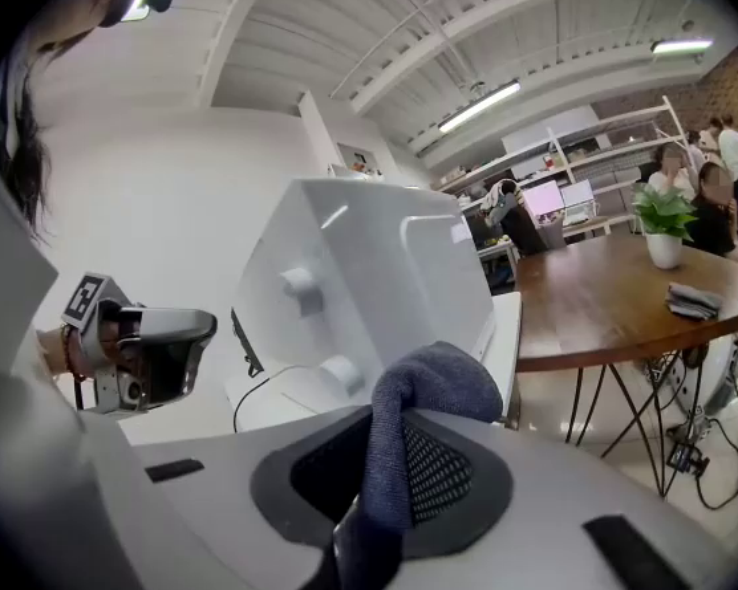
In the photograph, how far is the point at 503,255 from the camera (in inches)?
90.77

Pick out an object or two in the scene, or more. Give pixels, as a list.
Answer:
- microwave (360, 280)
- cloth (418, 386)

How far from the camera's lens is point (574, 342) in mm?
221

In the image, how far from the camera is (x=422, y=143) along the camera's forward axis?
2.945 metres

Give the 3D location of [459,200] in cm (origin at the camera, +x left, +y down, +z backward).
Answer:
(-143.2, -153.3, -286.7)

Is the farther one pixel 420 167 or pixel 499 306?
pixel 420 167

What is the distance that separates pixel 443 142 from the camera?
9.833ft

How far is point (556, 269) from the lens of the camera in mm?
556

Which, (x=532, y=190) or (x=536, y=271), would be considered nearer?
(x=536, y=271)

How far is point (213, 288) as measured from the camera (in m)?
0.997

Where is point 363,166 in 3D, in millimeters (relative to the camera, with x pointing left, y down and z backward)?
(54, -881, -1251)

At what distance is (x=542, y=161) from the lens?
238.1 centimetres

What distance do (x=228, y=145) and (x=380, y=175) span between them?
4.489ft

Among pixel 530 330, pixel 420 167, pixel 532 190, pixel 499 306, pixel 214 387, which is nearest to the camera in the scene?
pixel 530 330

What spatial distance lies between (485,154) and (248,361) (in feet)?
15.776

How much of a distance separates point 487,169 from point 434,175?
1.418m

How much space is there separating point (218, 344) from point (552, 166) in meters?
3.879

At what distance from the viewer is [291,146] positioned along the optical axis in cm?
151.1
